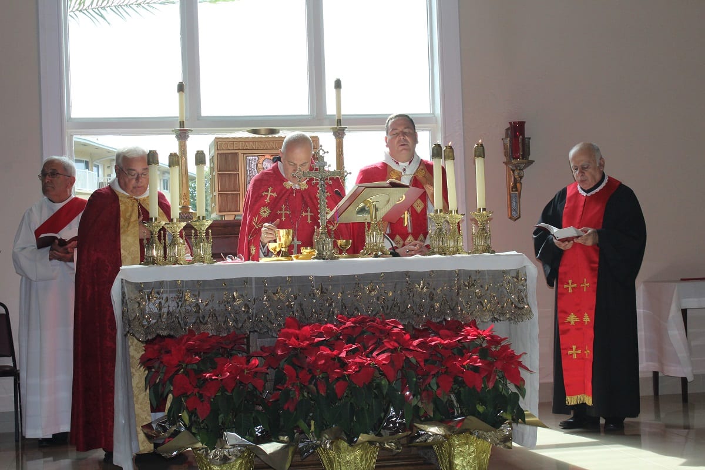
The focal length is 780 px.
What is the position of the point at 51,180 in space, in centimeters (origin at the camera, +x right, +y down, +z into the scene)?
(-224, -40, 577)

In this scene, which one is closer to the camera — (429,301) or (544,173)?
(429,301)

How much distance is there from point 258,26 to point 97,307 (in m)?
3.30

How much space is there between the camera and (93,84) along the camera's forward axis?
685cm

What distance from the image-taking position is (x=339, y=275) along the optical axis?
386 cm

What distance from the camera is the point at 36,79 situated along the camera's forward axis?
6.48 m

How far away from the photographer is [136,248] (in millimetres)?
5027

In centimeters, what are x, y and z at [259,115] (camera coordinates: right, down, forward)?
(-84, -108, 703)

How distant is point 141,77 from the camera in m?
6.92

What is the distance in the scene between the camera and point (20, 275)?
5777 millimetres

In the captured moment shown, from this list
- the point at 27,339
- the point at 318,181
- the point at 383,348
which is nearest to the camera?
the point at 383,348

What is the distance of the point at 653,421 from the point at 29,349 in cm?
461

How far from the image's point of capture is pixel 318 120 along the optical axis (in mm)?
7055

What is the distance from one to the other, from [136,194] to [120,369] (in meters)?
1.42

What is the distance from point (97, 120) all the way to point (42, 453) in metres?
2.88

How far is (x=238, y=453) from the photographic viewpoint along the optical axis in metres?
3.51

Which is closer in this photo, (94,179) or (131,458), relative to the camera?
(131,458)

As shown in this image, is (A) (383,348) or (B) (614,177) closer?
(A) (383,348)

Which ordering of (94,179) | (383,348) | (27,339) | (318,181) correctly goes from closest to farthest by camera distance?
(383,348) → (318,181) → (27,339) → (94,179)

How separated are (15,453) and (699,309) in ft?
19.3

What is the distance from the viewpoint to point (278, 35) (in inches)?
280

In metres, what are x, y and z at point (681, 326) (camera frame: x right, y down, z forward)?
(2.80, 0.78, 6.61)

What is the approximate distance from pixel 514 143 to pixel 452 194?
9.62 feet
